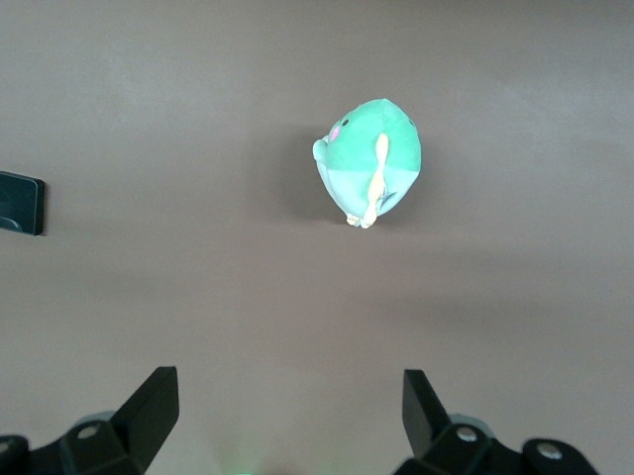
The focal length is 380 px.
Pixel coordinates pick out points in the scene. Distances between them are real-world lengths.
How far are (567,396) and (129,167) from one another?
31.10 inches

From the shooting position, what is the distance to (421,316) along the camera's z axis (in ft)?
1.991

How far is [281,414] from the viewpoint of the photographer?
646mm

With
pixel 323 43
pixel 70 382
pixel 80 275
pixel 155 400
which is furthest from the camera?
pixel 70 382

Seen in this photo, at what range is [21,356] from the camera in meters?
0.627

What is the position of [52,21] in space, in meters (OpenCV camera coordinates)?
(-0.366, -0.299, 0.521)

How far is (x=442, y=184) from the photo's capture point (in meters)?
0.564

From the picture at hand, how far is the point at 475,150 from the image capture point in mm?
554

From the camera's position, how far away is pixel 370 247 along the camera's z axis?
585 mm

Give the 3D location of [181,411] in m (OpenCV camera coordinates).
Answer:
(-0.233, 0.292, 0.645)

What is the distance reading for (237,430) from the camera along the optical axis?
65.4cm

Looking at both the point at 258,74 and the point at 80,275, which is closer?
the point at 258,74

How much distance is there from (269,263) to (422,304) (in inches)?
9.73

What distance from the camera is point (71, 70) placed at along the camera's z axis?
534mm

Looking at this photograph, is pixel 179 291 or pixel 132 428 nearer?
pixel 132 428

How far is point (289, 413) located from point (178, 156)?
45.2 cm

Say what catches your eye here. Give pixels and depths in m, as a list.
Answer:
- plush (370, 163): 0.384 m
- phone (21, 203): 0.559 m

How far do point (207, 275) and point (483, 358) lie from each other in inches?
18.26
